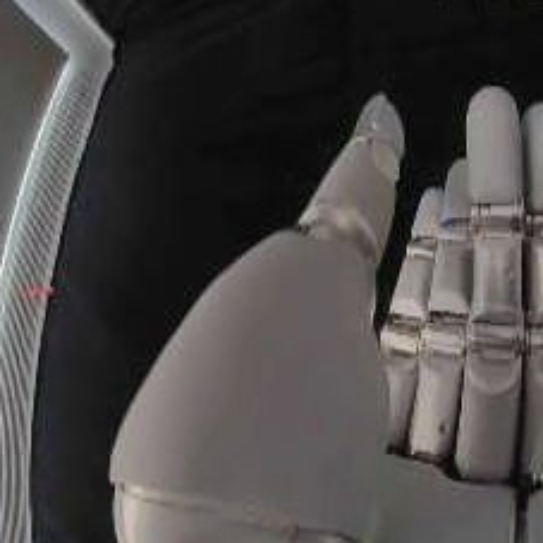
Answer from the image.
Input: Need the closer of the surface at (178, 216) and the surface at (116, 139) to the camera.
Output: The surface at (178, 216)
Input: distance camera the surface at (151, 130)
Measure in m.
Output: 1.154 metres
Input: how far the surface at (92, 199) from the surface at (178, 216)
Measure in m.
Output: 0.525 metres
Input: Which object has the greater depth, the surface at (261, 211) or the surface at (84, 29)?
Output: The surface at (84, 29)
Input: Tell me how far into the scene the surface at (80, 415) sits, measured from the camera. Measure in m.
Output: 0.956 metres
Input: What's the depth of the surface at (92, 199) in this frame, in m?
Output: 1.222 metres
